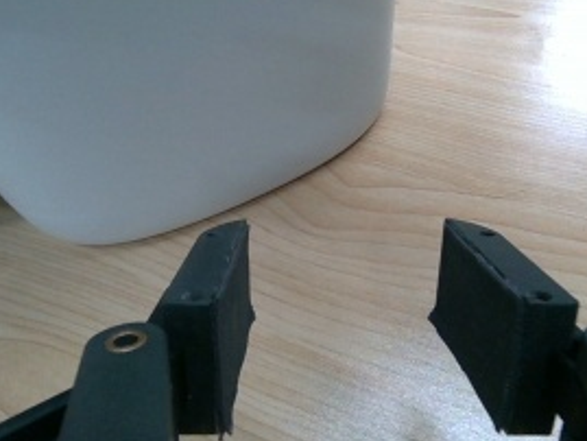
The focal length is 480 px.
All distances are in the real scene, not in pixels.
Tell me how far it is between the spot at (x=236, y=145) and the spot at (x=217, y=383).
about 11.2 cm
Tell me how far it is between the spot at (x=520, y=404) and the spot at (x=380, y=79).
about 15.7 cm
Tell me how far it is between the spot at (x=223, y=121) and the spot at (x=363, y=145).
about 7.4 cm
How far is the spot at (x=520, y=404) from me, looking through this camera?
about 7.4 cm
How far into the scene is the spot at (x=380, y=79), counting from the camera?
about 20.2 cm
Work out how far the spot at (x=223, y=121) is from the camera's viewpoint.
about 16.4 cm
